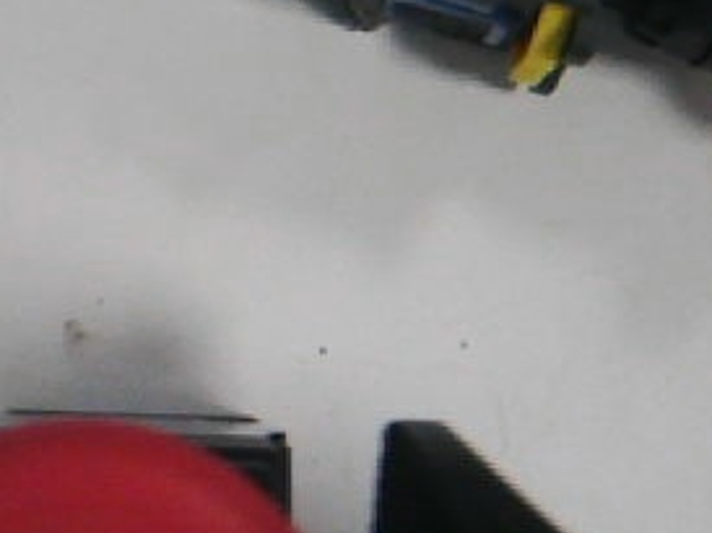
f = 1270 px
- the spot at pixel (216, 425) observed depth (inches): 6.5
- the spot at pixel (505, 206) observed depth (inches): 6.6
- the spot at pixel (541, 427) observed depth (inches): 6.6
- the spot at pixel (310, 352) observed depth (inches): 6.5
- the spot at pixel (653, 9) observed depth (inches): 5.9
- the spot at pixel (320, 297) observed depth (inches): 6.5
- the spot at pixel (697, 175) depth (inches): 6.8
